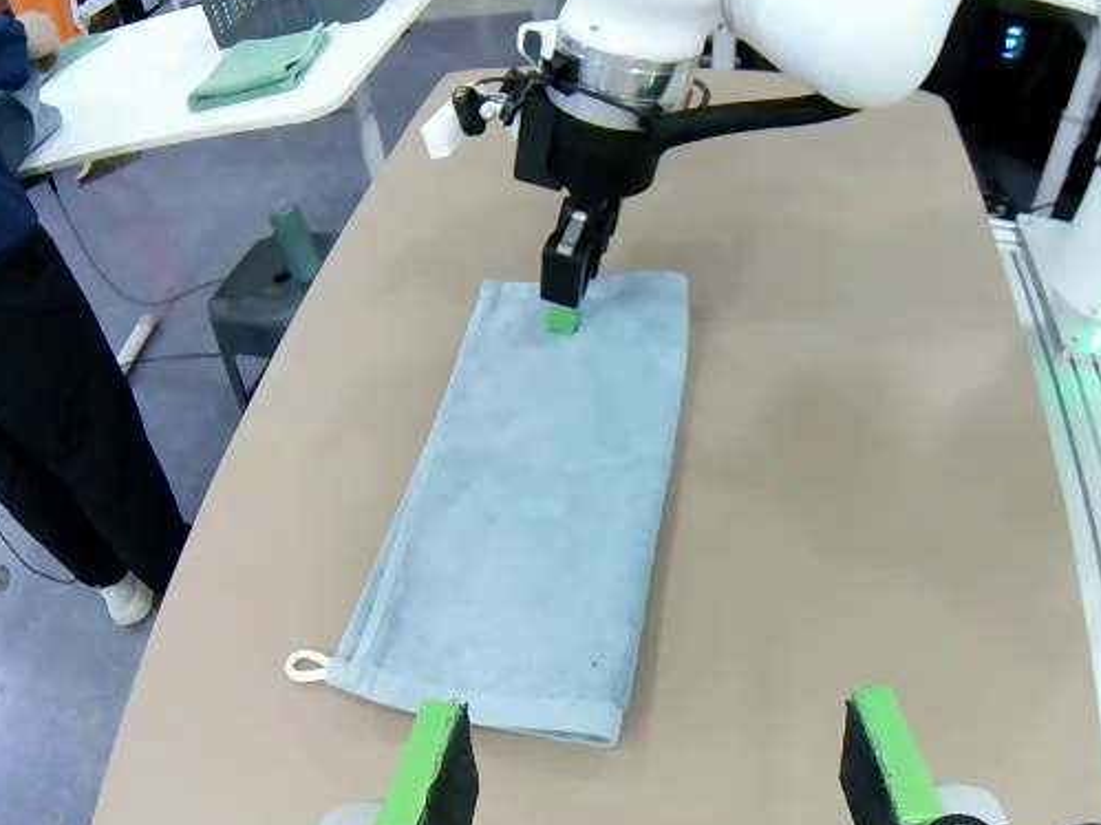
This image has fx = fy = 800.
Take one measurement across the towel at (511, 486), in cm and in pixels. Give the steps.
Actual size ≈ 16.7 cm
Edges: (416, 468), (661, 515)
Apparent size = √((661 - 416)² + (515 - 468)²) = 249 px
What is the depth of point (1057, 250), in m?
0.835
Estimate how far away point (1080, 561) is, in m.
0.633
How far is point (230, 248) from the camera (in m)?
2.087
